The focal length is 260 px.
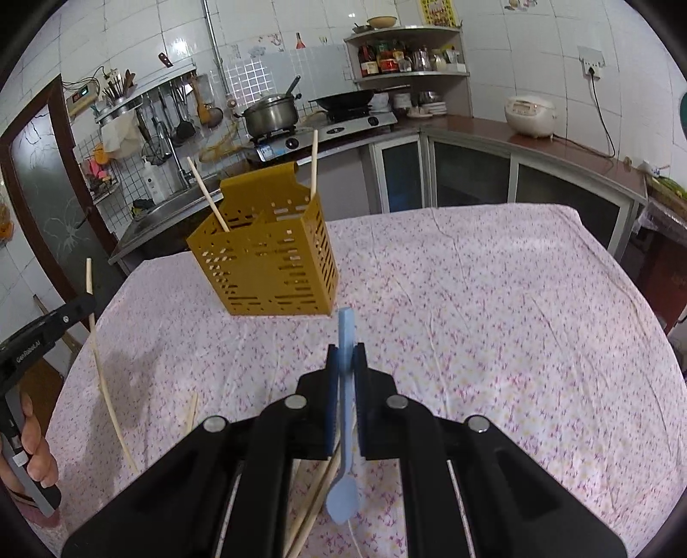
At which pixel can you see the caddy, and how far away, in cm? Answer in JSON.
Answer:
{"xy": [275, 266], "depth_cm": 28.2}

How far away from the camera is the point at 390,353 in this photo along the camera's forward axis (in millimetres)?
262

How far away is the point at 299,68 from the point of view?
3.899 ft

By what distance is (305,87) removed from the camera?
127.6cm

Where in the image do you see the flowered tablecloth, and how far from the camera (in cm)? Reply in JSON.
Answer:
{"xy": [493, 343], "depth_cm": 24.0}

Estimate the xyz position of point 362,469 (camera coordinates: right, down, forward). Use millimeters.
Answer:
(15, 156, 178)

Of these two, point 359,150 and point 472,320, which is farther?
point 359,150

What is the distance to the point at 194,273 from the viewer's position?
457mm

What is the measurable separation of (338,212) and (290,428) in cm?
124.8

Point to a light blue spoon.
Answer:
(345, 330)

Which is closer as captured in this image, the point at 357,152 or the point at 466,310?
the point at 466,310

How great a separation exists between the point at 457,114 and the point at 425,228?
1600 mm

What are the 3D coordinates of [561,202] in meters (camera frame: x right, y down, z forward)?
(0.836, -0.305, 0.724)

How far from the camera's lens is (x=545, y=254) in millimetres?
320

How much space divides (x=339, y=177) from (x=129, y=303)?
3.293 feet

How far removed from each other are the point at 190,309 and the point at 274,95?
3.346 feet

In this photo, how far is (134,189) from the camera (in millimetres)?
1060

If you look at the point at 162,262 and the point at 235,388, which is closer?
the point at 235,388

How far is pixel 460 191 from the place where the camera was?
3.952 ft

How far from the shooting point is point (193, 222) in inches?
36.09
